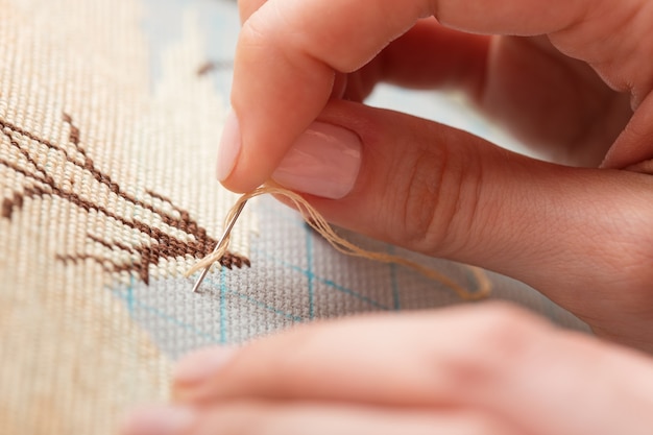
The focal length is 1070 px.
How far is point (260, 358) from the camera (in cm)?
13.6
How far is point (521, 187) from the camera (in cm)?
18.5
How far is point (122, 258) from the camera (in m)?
0.171
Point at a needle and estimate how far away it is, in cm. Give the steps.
Position in the image: (220, 244)
Opposite edges: (193, 292), (245, 200)
Size in the image = sqrt((245 - 193)**2 + (292 - 200)**2) = 106 px
True size ~ 1.8 cm
Depth = focal length * true size / size in the image = 1070 * 1.8 / 106 = 18.2 cm
